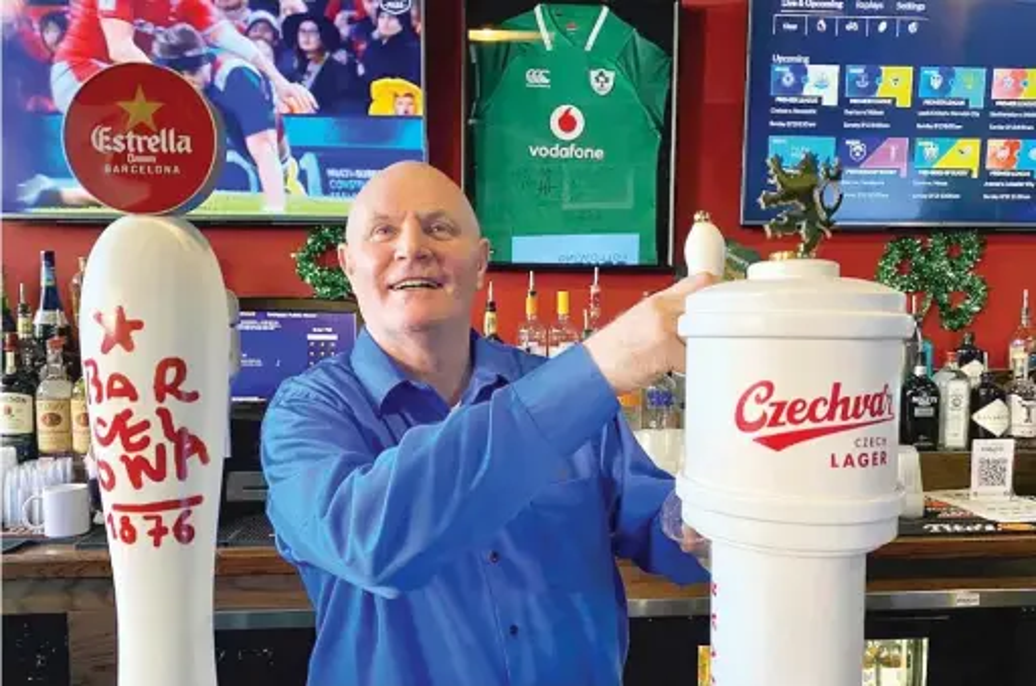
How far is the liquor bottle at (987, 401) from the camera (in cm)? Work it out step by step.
Edges: (989, 372), (987, 438)
True size ≈ 18.6 cm
Size in pixels = sqrt((989 - 987)^2 + (438 - 372)^2) = 66 px
Focal length ≈ 860 px
Distance from the camera = focal length * true size / size in pixels = 860 * 18.6 / 66 = 242.4 cm
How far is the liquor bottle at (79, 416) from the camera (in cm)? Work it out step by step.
Edges: (78, 378), (81, 456)
True size ≈ 19.8 cm
Size in pixels = sqrt((81 - 78)^2 + (456 - 378)^2) = 78 px
Distance from the camera = focal length * true size / size in pixels = 860 * 19.8 / 78 = 218.3 cm
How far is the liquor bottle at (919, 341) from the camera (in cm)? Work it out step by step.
Edges: (907, 292), (908, 376)
True size ≈ 24.0 cm
Size in pixels = sqrt((908 - 907)^2 + (376 - 292)^2) = 84 px
Distance from the camera = focal length * true size / size in pixels = 860 * 24.0 / 84 = 245.7 cm
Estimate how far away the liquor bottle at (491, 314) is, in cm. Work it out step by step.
Edges: (489, 280), (499, 342)
True size ≈ 17.6 cm
Size in pixels = sqrt((499 - 489)^2 + (342 - 280)^2) = 63 px
Distance from the camera = focal length * true size / size in pixels = 860 * 17.6 / 63 = 240.3 cm
